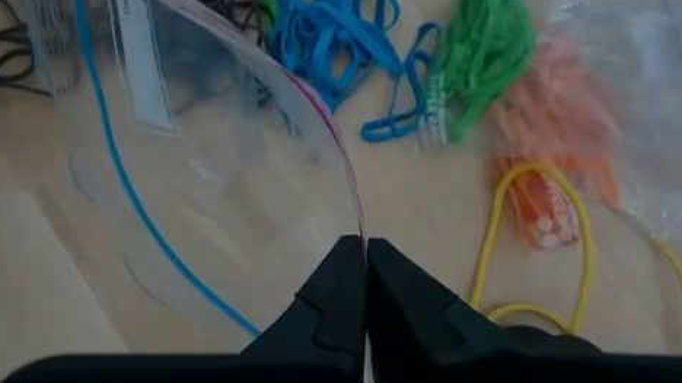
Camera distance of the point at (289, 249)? Approx. 26.7 centimetres
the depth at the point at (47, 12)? Approx. 26.1 centimetres
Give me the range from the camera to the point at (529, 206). Approx. 27.9 centimetres
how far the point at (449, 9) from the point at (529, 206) Approx. 14.1 centimetres
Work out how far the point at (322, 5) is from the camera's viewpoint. Approx. 26.7 centimetres
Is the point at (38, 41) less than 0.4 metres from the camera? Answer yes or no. Yes
